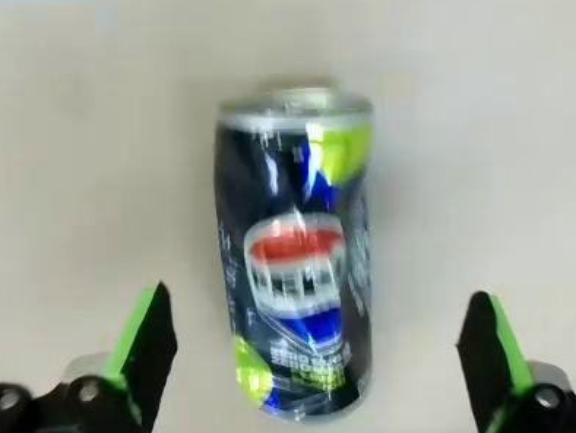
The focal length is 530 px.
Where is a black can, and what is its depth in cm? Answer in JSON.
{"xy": [293, 145], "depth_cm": 14.7}
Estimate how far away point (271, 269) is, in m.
0.159
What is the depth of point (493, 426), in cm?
10.2
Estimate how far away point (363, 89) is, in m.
0.192
